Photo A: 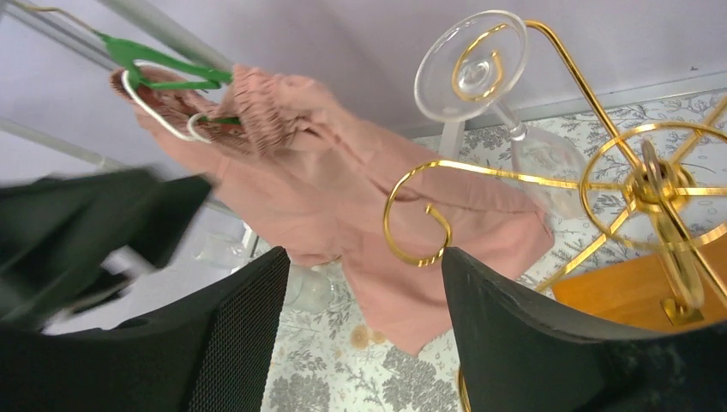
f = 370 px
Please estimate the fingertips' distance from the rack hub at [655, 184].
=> 0.120 m
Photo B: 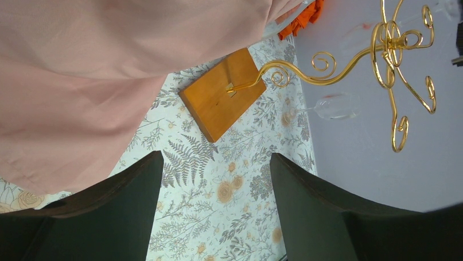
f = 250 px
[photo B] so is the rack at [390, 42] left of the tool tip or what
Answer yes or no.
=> no
